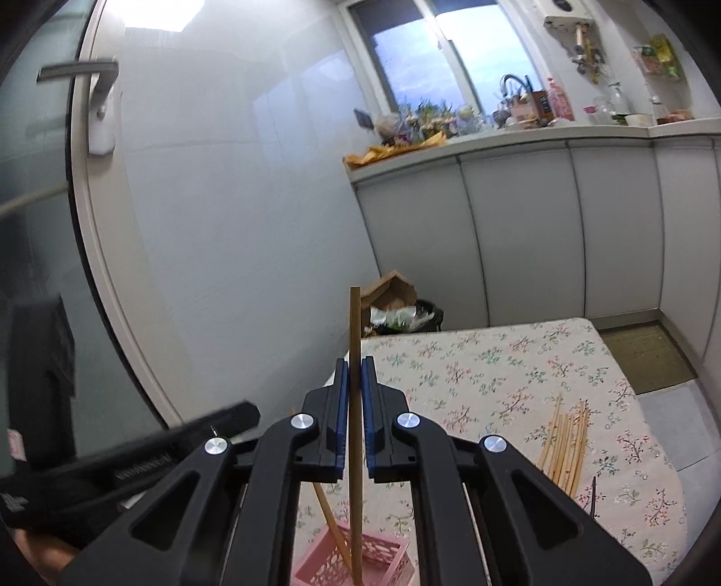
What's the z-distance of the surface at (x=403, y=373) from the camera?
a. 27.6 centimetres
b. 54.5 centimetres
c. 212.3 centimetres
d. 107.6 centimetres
b.
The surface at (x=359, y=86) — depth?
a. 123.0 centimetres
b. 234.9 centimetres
a.
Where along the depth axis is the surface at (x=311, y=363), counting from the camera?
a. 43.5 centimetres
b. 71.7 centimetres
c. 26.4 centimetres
b.
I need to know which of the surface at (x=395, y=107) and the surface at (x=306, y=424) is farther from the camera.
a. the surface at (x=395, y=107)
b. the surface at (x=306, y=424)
a.
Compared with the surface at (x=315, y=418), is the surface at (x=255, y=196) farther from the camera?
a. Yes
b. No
a.
